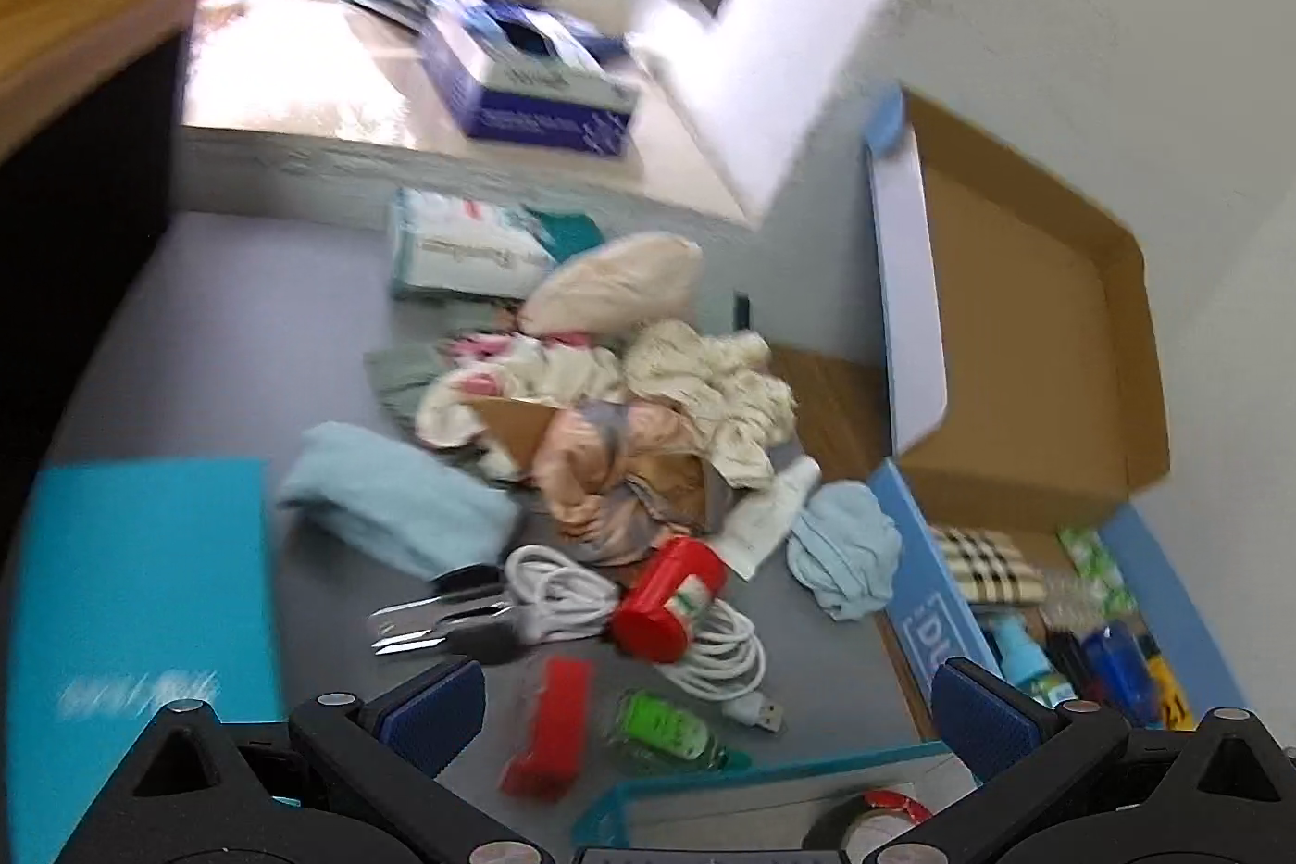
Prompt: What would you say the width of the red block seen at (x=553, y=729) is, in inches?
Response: 0.8

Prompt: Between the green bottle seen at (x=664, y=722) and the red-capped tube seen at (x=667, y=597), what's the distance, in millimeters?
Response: 47

